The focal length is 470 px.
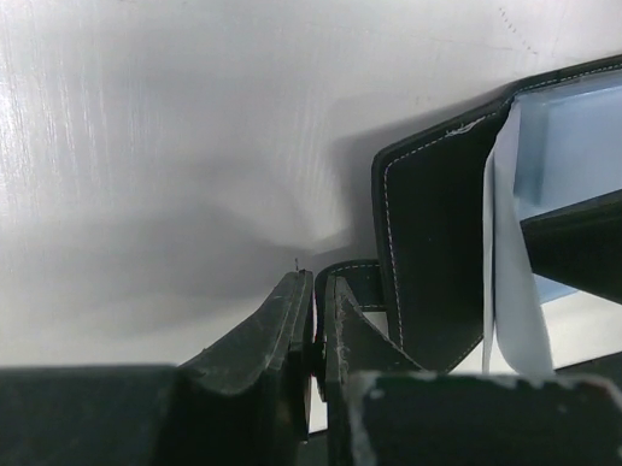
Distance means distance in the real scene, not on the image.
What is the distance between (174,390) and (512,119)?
16.0 centimetres

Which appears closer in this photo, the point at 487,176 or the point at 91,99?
the point at 91,99

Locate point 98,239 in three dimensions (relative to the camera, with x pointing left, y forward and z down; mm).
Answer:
(62, 140, 2)

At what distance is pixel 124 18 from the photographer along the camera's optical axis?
118 mm

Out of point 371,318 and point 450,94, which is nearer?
point 450,94

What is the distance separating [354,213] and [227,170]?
0.049 metres

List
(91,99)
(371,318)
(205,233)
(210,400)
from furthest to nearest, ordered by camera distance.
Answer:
(371,318) → (205,233) → (91,99) → (210,400)

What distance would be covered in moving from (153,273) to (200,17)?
7.7 cm

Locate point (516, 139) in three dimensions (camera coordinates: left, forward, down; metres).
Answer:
(-0.073, 0.166, -0.034)

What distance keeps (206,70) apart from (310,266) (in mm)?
76

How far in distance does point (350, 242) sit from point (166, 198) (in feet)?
0.218

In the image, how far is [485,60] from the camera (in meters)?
0.160

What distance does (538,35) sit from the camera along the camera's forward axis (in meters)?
0.163

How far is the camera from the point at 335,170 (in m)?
0.158

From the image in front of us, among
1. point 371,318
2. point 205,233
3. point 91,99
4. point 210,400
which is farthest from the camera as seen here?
point 371,318

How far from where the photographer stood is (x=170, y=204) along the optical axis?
143 mm

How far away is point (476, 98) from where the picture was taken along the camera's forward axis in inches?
6.52

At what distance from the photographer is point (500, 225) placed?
14.3 centimetres

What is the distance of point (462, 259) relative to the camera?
180mm

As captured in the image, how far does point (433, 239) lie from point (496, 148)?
3.8cm

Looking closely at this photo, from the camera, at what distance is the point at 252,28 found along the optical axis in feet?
0.424

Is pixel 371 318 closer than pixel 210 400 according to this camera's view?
No

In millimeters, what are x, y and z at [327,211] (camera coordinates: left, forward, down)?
(-5, 164, -8)
